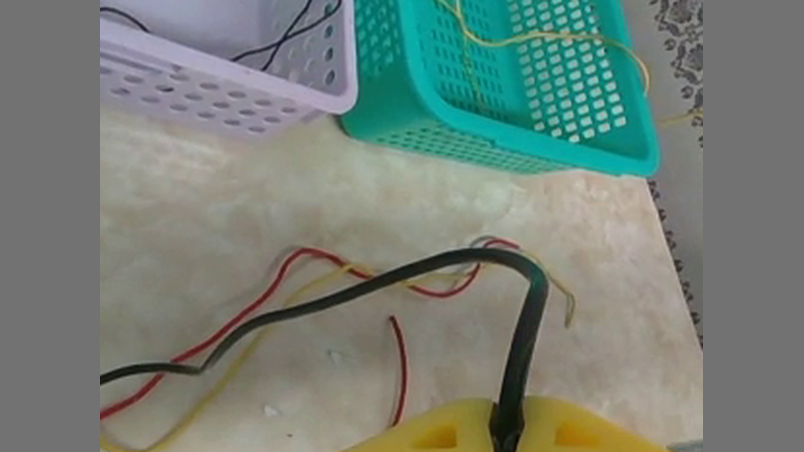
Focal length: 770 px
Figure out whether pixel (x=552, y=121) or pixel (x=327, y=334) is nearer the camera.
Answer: Pixel (x=327, y=334)
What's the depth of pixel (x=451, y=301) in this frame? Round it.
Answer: Approx. 52 cm
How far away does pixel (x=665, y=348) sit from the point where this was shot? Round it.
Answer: Approx. 69 cm
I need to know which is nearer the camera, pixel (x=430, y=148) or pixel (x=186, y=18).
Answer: Pixel (x=186, y=18)
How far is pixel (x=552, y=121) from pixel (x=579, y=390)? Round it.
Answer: Approx. 22 cm
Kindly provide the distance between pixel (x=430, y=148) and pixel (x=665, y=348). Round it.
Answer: Approx. 33 cm
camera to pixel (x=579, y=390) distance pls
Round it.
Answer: Approx. 58 cm
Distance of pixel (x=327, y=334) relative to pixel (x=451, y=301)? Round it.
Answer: Approx. 11 cm
